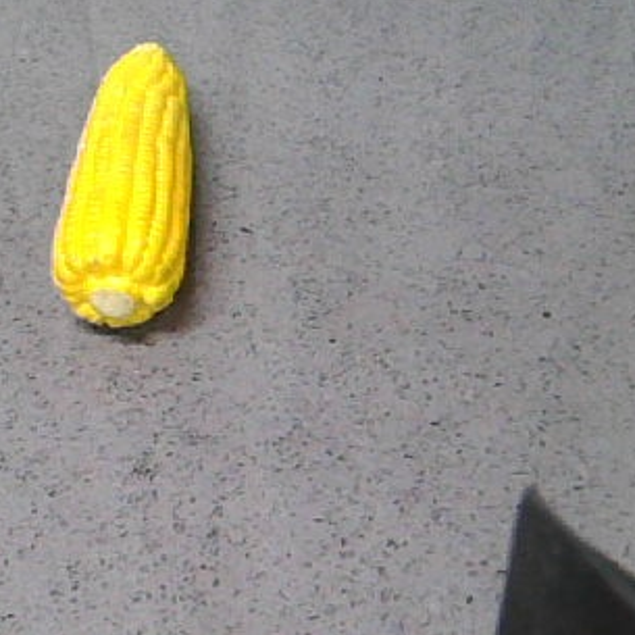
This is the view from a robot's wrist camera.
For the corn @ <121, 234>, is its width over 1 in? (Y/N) Y.
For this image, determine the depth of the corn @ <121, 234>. Roughly 37.9 cm.
